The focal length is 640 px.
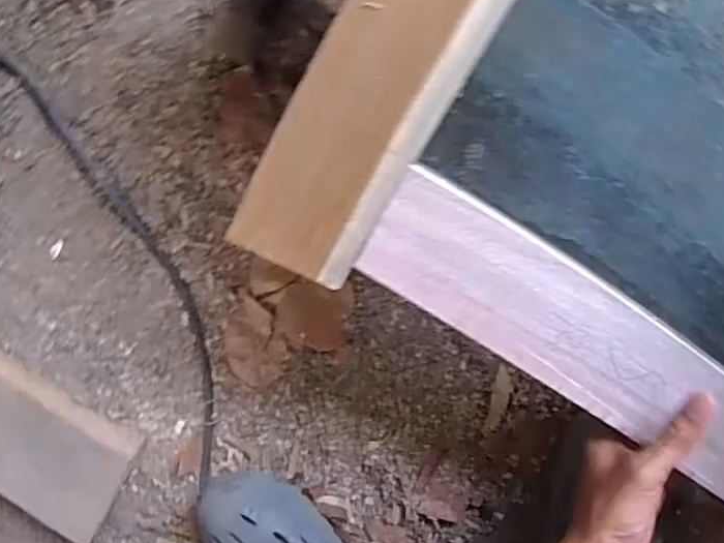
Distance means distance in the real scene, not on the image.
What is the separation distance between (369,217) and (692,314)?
203 millimetres

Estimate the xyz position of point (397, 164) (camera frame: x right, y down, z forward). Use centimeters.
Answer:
(1.9, -6.0, 35.4)

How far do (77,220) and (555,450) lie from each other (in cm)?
45.0

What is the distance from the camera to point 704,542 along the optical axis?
0.463 meters

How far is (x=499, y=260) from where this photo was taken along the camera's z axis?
355mm

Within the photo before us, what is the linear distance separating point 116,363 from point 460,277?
33.4cm

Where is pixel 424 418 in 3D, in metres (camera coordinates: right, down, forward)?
(0.050, 0.118, 0.503)

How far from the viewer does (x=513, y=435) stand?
1.585 feet

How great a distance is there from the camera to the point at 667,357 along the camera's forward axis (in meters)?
0.347

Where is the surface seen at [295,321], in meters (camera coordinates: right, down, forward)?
(-0.055, 0.041, 0.522)

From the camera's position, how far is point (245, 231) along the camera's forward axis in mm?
382

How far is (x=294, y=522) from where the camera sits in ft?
1.718

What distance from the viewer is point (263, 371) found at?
534mm

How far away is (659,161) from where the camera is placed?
333 mm

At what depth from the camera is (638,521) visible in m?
0.324
